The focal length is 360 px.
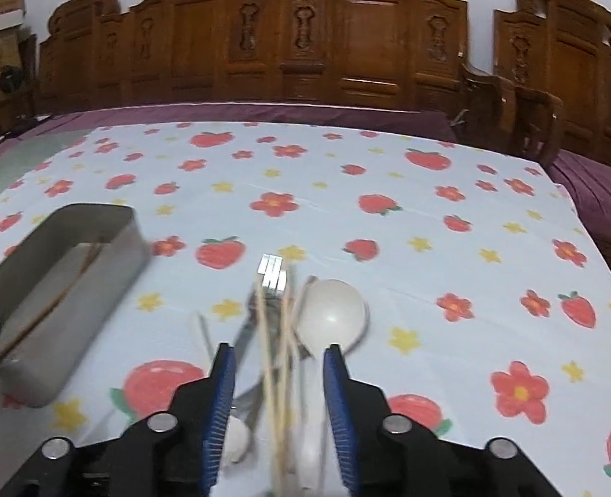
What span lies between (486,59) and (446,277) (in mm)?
1188

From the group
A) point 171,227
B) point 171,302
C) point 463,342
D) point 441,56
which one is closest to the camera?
point 463,342

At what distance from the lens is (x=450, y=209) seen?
432mm

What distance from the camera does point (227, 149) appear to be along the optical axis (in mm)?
578

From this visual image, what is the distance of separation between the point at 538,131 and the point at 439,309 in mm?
665

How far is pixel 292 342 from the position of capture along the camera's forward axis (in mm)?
251

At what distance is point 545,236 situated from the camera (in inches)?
15.48

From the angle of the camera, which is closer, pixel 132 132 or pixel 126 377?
pixel 126 377

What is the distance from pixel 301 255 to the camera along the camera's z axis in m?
0.353

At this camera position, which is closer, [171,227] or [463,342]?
[463,342]

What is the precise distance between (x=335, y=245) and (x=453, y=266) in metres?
0.125

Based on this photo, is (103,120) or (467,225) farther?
(103,120)

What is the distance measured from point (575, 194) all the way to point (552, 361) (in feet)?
2.207

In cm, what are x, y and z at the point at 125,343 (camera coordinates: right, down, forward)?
(-14.6, 7.7, 25.7)

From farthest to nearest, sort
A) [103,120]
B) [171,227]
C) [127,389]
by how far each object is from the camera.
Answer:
1. [103,120]
2. [171,227]
3. [127,389]

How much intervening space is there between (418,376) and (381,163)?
373mm

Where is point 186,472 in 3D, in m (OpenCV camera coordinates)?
(-0.023, 0.045, 0.058)

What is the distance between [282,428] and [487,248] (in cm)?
29.6

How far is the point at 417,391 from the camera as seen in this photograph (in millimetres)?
232

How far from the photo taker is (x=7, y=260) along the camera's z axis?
10.33 inches

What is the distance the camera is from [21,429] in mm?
180

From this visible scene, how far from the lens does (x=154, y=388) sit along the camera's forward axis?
0.227 m

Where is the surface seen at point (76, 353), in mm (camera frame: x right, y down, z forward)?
(-183, 82, 235)
